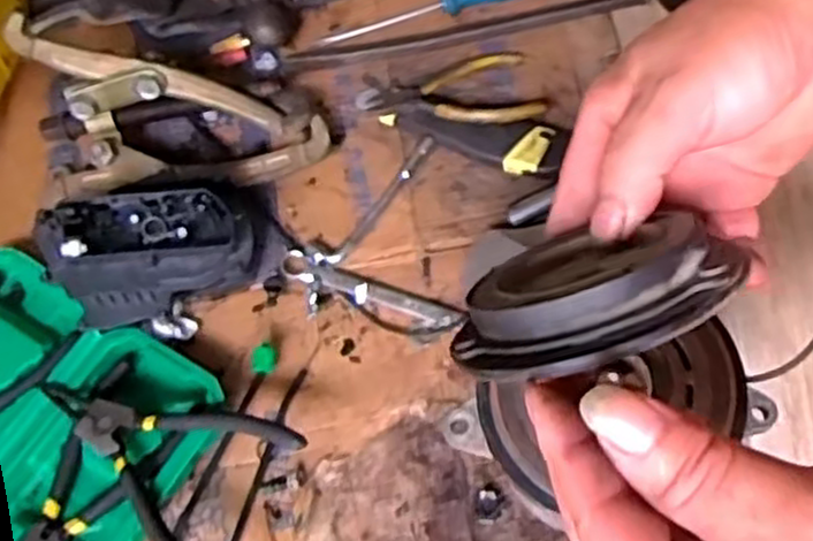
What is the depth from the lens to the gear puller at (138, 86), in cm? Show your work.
Edges: (5, 39), (330, 149)
True span across the line of sight ≈ 23.1 cm
Span in pixels = √((330 - 5)² + (149 - 39)²) = 343 px
Focal length ≈ 860 px
Distance from the camera = focal length · true span / span in pixels = 860 · 23.1 / 343 = 57.9 cm
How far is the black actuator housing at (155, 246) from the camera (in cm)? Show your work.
Edges: (49, 277), (272, 231)
True span across the line of sight ≈ 14.3 cm
Span in pixels = √((272 - 49)² + (277 - 231)²) = 228 px
Distance from the camera = focal length · true span / span in pixels = 860 · 14.3 / 228 = 53.9 cm
